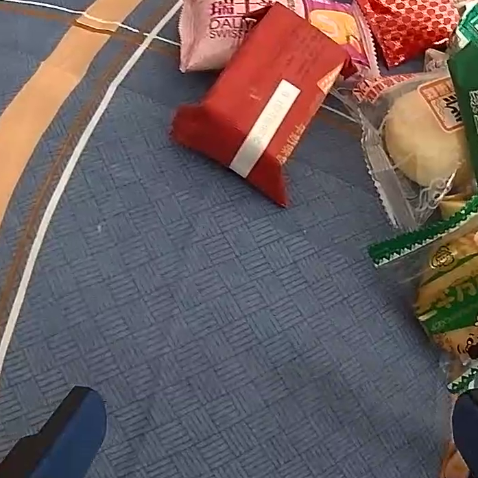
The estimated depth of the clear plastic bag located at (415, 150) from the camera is 17.0cm.
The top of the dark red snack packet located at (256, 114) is 4.4cm above the table.
